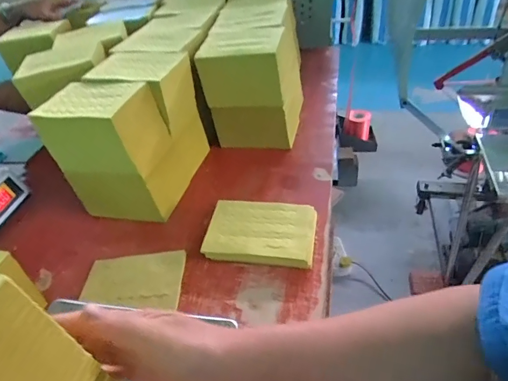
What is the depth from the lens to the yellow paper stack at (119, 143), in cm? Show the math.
Opposite edges: (45, 146), (209, 146)
Actual size across the view ≈ 29.1 cm
Apparent size = 209 - 45 = 164 px
Focal length ≈ 380 px
Distance = focal length × actual size / apparent size = 380 × 29.1 / 164 = 67.4 cm
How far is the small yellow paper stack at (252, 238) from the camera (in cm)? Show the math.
Opposite edges: (207, 228), (315, 239)
Actual size across the view ≈ 17.6 cm
Apparent size = √((315 - 207)² + (239 - 228)²) = 109 px
Distance = focal length × actual size / apparent size = 380 × 17.6 / 109 = 61.4 cm
